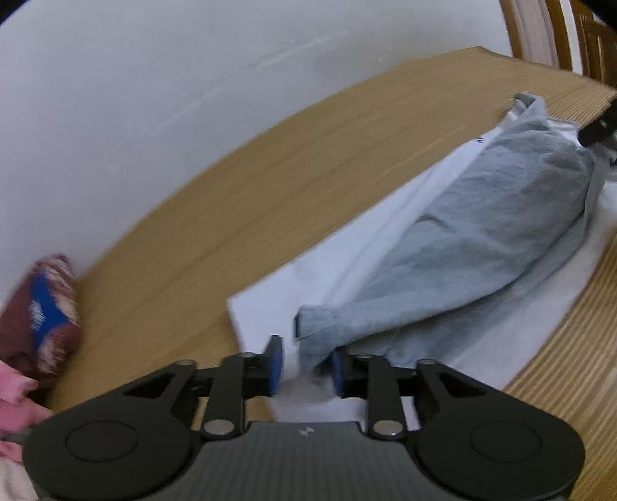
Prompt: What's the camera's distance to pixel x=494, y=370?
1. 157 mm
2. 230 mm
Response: 1.

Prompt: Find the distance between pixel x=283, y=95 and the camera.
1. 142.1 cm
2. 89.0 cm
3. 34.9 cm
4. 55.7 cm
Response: 4.

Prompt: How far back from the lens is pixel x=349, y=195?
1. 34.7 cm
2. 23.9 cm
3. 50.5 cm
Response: 1.

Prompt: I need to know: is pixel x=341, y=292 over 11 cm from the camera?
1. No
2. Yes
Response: 2.

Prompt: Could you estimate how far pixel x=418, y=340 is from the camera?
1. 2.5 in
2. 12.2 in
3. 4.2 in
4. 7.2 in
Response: 4.

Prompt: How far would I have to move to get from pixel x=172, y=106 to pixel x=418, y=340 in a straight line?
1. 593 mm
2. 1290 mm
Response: 1.

